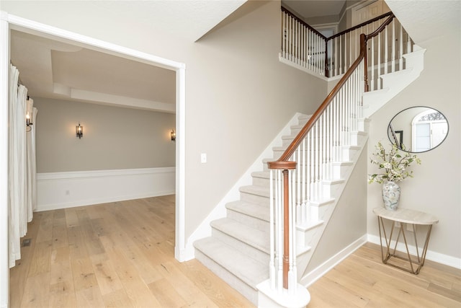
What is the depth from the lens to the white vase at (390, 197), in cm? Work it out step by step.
Opposite edges: (391, 180), (391, 210)
Physical size across the line of sight ≈ 36.2 cm
Size in the image = 210 − 180 = 30 px
Focal length ≈ 220 px
Distance = focal length × physical size / size in the image = 220 × 36.2 / 30 = 265.5 cm
